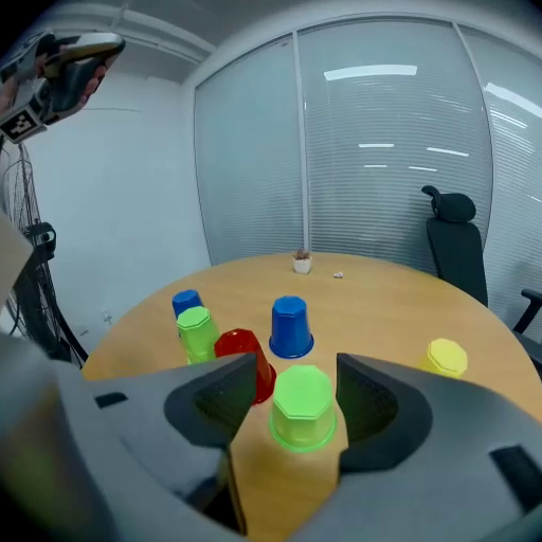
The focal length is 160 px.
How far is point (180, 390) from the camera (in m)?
0.048
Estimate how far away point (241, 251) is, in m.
1.350
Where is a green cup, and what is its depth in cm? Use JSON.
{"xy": [302, 408], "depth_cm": 9.2}
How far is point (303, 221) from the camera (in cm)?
100.8
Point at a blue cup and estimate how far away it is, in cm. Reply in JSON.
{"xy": [291, 326], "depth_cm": 20.9}
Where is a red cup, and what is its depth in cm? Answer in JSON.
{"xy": [238, 341], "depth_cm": 15.6}
